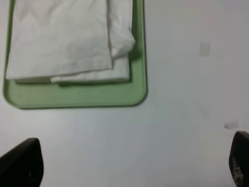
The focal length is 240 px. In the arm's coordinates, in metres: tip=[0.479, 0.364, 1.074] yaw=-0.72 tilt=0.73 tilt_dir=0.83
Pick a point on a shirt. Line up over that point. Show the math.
Shirt: at (66, 39)
Where the gripper would land: (124, 167)
Error right in the picture ≈ -0.106 m
Error up in the picture ≈ 0.227 m
Picture right, in the arm's axes = (cos(yaw), sin(yaw)) = (cos(-0.72), sin(-0.72)) = (0.752, -0.659)
Picture up, in the arm's axes = (-sin(yaw), cos(yaw)) = (0.659, 0.752)
Move = error right × picture right + error up × picture up = -0.106 × (0.752, -0.659) + 0.227 × (0.659, 0.752) = (0.070, 0.241) m
New position = tip + move = (0.479, 0.364) + (0.070, 0.241) = (0.549, 0.605) m
Distance to move = √(0.070² + 0.241²) = 0.251 m
Lined up to begin with (within 0.02 m)? 0.251 ≥ 0.02, so no
